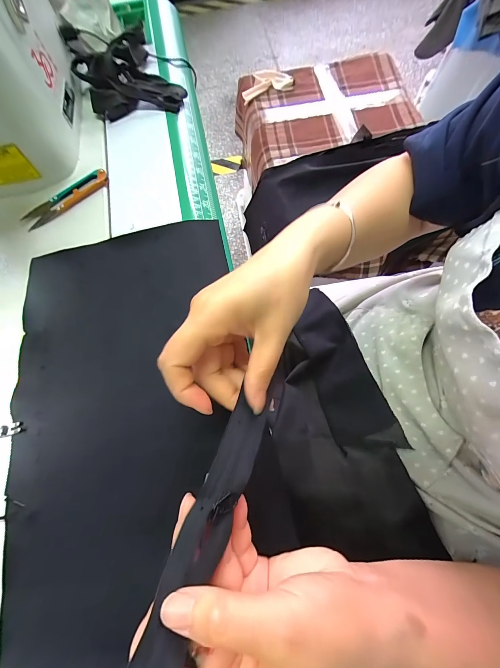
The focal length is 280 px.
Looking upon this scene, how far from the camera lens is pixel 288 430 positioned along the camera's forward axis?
331mm

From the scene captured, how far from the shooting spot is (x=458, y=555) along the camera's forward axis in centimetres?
29.0

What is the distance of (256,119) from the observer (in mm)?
723

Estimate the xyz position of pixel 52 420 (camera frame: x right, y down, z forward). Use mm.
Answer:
(-167, 73, 236)

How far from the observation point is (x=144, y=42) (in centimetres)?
37.4

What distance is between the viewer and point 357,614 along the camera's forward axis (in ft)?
0.44

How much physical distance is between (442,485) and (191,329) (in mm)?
303

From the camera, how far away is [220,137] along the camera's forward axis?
1.28 meters

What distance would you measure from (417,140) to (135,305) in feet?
0.97

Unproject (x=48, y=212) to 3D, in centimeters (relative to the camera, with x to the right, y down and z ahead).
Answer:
(-21.9, -13.2, 30.3)

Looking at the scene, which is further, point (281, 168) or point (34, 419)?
point (281, 168)

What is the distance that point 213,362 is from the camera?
190 mm

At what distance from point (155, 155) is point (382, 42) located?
6.322ft

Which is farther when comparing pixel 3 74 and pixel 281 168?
pixel 281 168

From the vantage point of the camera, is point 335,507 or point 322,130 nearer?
point 335,507

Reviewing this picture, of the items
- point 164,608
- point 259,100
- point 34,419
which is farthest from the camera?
point 259,100

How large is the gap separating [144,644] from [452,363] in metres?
0.26

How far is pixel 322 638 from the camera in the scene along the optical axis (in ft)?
0.40

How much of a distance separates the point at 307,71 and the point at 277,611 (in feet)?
3.41

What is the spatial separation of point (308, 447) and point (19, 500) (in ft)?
0.88

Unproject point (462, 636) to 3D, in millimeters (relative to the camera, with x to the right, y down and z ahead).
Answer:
(117, 167, 154)

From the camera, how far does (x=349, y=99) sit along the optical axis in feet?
2.42

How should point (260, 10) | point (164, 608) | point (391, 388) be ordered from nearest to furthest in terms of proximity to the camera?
1. point (164, 608)
2. point (391, 388)
3. point (260, 10)
